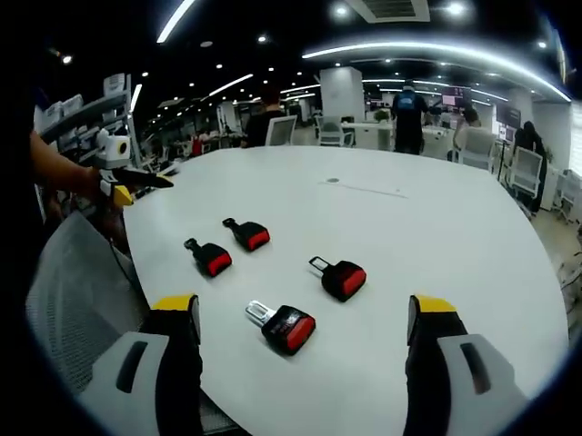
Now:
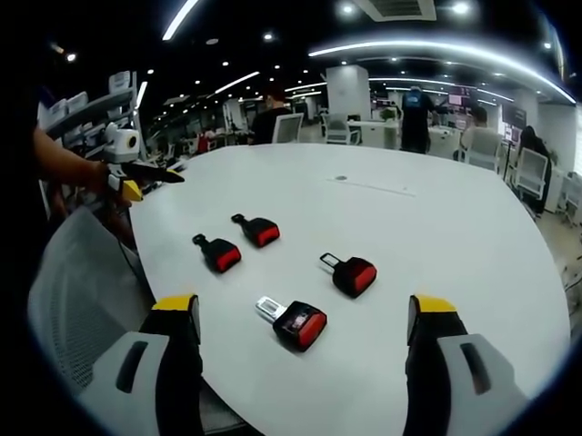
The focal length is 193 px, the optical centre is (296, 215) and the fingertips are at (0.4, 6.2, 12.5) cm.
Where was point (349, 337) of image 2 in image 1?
[338, 341]
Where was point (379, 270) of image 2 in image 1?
[368, 273]
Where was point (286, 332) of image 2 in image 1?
[275, 336]
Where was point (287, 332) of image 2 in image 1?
[276, 337]
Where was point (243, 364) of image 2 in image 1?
[233, 367]
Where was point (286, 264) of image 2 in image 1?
[276, 268]
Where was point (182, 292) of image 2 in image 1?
[181, 292]
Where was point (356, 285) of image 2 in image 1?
[345, 289]
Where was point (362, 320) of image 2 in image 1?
[352, 323]
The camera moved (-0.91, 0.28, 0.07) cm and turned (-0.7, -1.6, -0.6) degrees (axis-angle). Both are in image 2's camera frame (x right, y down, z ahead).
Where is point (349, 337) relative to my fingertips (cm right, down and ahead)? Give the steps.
Same point in image 1: (338, 341)
Lens distortion: too large to triangulate
Estimated depth ≈ 18.2 cm
Right of the camera ≈ 6.0 cm
Down from the camera ≈ 13.9 cm
From the fingertips = (right, down, depth) - fingertips = (6.0, 13.9, 18.2) - (0.4, 6.2, 12.5) = (5.6, 7.7, 5.7) cm
Would the fingertips close on that exact spot? no
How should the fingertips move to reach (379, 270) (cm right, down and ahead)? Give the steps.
Same point in image 1: (368, 273)
Lens distortion: small
With the camera's turn undone = (368, 273) rotated by (0.7, 1.6, 0.6) degrees = (373, 272)
Disparity in x = 373 - 379 = -6 px, too small to triangulate
Estimated depth ≈ 26.8 cm
Right of the camera ≈ 12.7 cm
Down from the camera ≈ 8.3 cm
From the fingertips = (right, down, depth) - fingertips = (12.7, 8.3, 26.8) - (0.4, 6.2, 12.5) = (12.3, 2.1, 14.3) cm
Would the fingertips close on that exact spot? no
